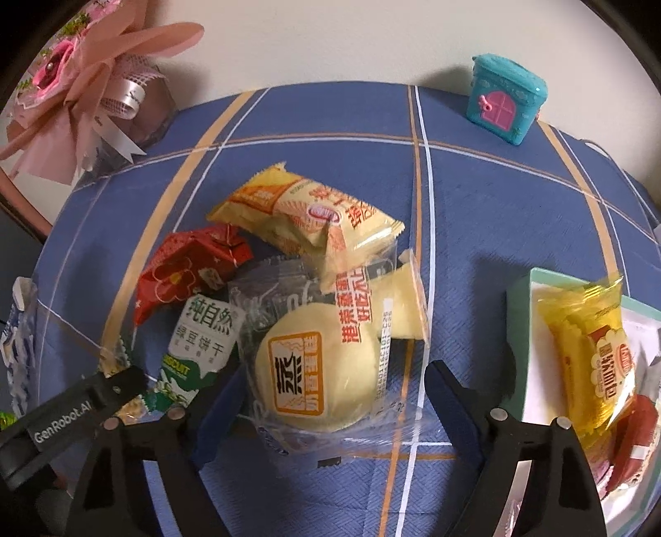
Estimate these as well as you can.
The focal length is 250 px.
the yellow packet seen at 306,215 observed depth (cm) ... 12.1
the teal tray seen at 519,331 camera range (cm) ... 11.0
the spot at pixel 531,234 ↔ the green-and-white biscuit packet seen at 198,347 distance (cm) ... 23.4
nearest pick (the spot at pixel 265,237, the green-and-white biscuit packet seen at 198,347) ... green-and-white biscuit packet seen at 198,347
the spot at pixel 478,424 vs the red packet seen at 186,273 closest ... spot at pixel 478,424
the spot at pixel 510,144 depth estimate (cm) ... 19.1
